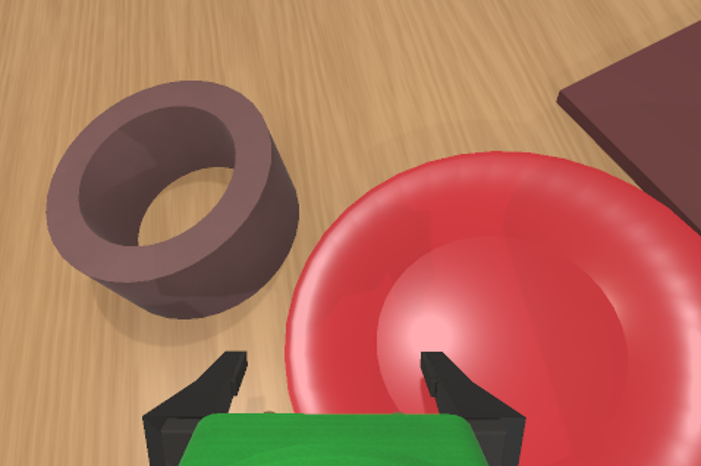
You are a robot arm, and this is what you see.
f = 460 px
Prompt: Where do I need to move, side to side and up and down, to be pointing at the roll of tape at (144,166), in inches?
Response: Left by 4.0 inches / up by 2.5 inches

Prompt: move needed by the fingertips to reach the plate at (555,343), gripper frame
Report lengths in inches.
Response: Right by 3.6 inches / up by 0.0 inches / forward by 0.4 inches

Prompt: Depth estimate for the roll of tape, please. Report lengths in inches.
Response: About 9.7 inches

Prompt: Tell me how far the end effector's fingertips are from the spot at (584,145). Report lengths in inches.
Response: About 6.5 inches

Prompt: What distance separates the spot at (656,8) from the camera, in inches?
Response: About 9.8 inches

